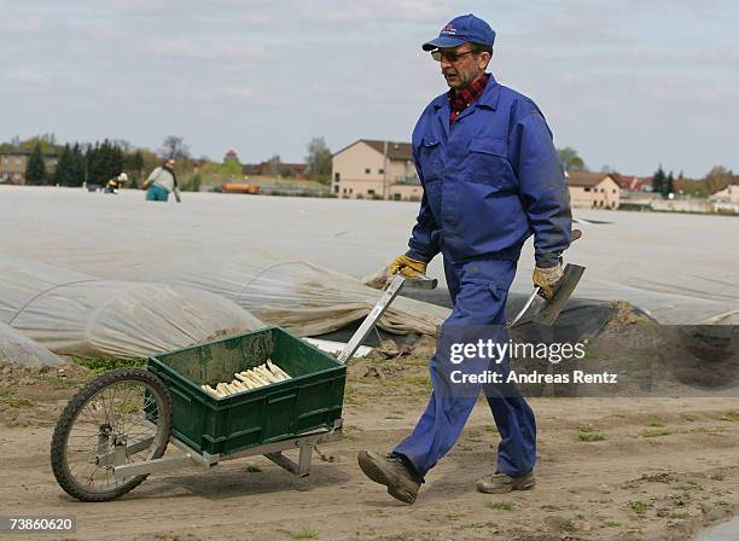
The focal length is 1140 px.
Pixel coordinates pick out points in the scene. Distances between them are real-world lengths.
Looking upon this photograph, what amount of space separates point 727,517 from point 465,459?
156 cm

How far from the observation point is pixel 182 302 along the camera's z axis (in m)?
9.00

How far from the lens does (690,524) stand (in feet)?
15.8

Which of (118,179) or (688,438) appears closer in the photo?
(688,438)

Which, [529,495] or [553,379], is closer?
[529,495]

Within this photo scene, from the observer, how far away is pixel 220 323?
895 cm

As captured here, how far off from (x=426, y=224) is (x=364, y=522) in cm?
153

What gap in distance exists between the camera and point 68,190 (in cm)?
3036

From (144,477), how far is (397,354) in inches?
201

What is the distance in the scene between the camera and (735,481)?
5.73 m

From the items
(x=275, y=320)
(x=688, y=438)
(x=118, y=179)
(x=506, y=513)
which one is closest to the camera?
(x=506, y=513)

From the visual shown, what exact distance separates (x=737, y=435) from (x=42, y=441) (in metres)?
4.17

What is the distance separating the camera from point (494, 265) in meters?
5.09

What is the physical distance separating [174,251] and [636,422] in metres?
6.00

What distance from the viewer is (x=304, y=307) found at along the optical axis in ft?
35.2

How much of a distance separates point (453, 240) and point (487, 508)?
1.19 metres

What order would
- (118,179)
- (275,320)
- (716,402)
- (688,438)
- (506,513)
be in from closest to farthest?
(506,513) → (688,438) → (716,402) → (275,320) → (118,179)

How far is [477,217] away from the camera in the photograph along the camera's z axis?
16.6 ft

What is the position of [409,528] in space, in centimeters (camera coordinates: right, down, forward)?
(16, 104, 461)

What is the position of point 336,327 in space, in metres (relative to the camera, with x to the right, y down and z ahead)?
(-0.31, 0.53, 10.57)

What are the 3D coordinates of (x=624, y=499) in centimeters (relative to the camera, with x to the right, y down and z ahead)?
(117, 105, 523)

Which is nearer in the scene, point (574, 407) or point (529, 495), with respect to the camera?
point (529, 495)

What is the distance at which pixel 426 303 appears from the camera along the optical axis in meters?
11.3
